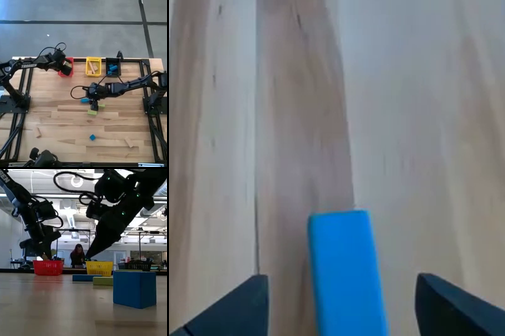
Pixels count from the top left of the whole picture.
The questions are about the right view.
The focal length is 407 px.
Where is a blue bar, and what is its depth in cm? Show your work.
Pixel: (346, 314)
Edges: (317, 319), (385, 310)
Span in pixels = sqrt((385 - 317)^2 + (319 - 310)^2) = 69 px
Actual span: about 2.5 cm
Depth = focal length * actual span / span in pixels = 407 * 2.5 / 69 = 14.7 cm
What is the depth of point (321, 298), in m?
0.150
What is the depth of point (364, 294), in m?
0.150
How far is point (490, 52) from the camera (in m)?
0.208
